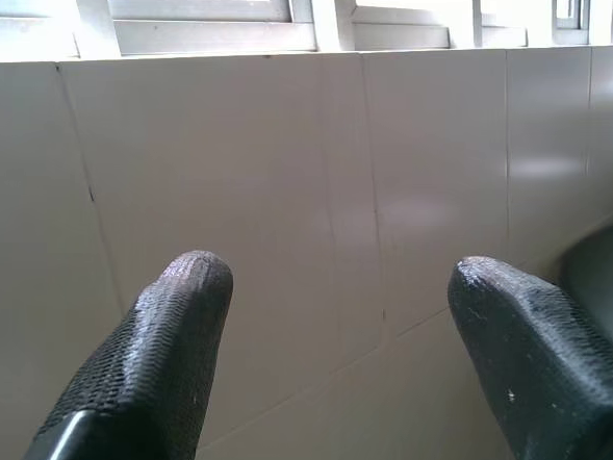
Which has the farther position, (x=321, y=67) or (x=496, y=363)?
(x=321, y=67)

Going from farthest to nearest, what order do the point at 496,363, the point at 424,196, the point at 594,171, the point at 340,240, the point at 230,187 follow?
1. the point at 594,171
2. the point at 424,196
3. the point at 340,240
4. the point at 230,187
5. the point at 496,363

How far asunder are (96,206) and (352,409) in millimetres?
262

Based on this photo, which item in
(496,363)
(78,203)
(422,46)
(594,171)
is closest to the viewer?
(496,363)

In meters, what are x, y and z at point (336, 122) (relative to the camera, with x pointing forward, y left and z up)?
(0.296, -0.021, 0.075)

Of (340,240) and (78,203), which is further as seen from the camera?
(340,240)

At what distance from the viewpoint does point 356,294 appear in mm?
337

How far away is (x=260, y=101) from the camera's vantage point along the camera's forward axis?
0.848 ft

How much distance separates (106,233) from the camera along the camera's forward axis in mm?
220

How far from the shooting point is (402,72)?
0.326 metres

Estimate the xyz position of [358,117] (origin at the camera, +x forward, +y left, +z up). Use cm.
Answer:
(30.7, -3.8, 8.2)

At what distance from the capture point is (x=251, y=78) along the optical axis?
25.2 centimetres

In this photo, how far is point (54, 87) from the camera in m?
0.196

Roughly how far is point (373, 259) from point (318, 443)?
0.155m

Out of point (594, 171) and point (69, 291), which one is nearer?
point (69, 291)

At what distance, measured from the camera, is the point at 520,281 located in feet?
0.258

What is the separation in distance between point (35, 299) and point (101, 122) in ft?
0.301

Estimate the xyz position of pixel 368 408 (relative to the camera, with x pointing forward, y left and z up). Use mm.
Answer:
(371, -55, -157)

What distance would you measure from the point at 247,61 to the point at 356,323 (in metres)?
0.212

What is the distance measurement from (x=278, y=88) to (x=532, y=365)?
0.759 ft

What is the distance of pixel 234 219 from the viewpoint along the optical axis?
0.858 ft

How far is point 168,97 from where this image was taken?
0.226 metres

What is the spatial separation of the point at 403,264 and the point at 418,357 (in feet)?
0.329
